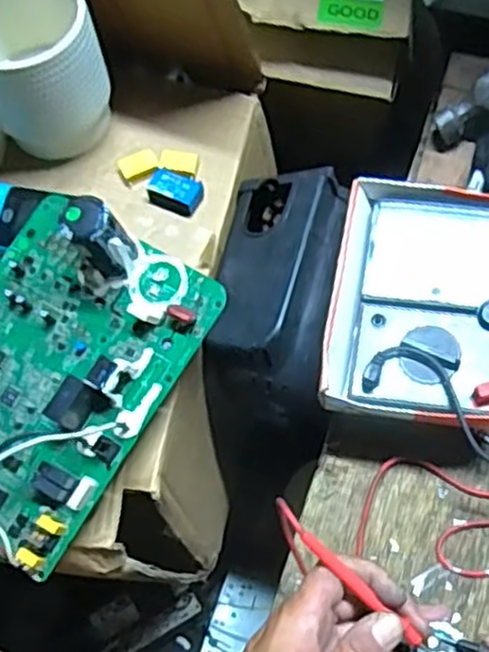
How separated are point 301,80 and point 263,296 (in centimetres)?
21.7

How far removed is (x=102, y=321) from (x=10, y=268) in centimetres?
7.3

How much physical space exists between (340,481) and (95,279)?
0.209 metres

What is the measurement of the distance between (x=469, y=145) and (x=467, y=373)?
8.74 inches

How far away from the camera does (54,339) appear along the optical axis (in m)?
0.478

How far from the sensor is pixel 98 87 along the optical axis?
0.562 meters

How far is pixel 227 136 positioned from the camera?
593 mm

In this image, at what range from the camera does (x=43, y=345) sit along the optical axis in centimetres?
47.9

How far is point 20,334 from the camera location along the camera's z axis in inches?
19.09

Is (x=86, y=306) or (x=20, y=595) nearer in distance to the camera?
(x=86, y=306)

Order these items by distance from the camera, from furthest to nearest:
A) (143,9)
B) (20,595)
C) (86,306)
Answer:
(20,595)
(143,9)
(86,306)

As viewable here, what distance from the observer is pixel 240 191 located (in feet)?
1.870

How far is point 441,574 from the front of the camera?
0.452 meters

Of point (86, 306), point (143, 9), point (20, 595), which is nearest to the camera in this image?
point (86, 306)

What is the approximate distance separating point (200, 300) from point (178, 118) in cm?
20.2

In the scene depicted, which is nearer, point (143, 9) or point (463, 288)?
point (463, 288)

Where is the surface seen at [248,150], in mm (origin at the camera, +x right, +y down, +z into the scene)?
(5, -134, 599)

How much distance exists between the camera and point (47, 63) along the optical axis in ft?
1.705

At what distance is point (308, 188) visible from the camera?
53.8 centimetres

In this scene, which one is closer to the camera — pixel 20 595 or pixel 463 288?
pixel 463 288

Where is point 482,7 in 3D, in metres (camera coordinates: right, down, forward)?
(0.201, -0.263, 0.633)

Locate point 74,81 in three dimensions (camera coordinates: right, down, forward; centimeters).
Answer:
(-11.3, -16.3, 54.3)

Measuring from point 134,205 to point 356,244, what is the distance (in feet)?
0.558
